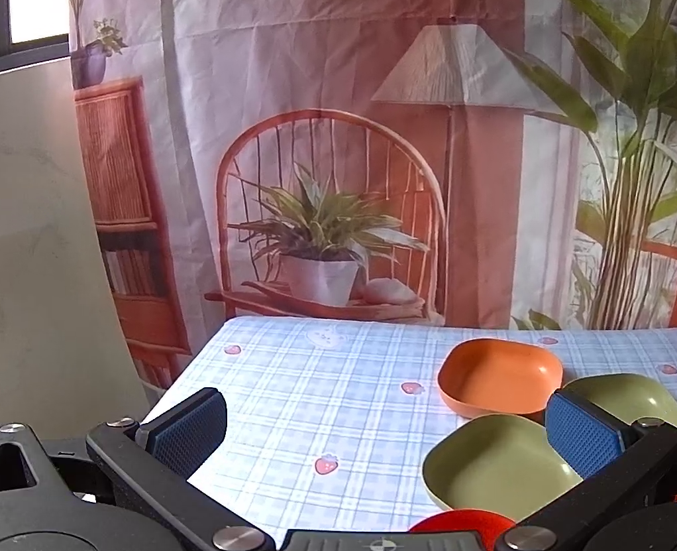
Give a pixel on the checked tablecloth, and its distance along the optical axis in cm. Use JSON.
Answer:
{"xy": [328, 398], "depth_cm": 54.2}

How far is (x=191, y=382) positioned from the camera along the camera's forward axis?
0.584 metres

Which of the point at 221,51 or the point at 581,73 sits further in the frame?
the point at 221,51

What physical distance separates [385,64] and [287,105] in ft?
0.502

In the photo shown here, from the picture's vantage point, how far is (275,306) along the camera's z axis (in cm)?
84.0

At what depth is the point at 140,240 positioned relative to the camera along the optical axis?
34.31 inches

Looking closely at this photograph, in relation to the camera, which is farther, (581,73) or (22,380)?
(22,380)

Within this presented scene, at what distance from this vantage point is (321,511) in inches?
15.59

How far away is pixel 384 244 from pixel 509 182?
202 mm

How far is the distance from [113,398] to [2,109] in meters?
0.713

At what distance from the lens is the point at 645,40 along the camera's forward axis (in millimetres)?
501

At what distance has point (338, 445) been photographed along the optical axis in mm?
473

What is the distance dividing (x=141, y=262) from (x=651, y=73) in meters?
0.894

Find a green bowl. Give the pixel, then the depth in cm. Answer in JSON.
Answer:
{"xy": [632, 400], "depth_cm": 45.7}

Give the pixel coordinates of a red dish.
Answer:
[460, 522]

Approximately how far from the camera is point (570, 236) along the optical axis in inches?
25.45

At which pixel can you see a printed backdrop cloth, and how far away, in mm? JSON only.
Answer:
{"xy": [394, 93], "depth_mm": 633}

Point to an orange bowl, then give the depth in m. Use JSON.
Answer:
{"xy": [500, 376], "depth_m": 0.544}

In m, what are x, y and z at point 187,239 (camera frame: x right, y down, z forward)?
(-0.263, -0.062, 0.838)

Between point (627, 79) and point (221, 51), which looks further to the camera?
point (221, 51)

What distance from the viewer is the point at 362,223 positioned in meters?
0.727

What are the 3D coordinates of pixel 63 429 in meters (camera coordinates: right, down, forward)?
(-0.679, 0.370, 1.045)
